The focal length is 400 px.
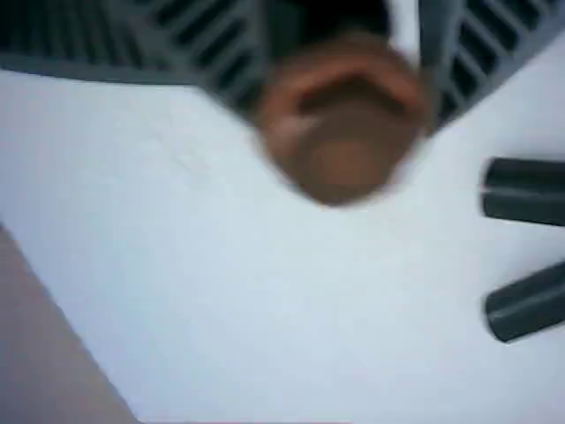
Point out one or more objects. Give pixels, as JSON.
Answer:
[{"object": "bolt", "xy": [345, 132]}]

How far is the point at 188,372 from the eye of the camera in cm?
20.7
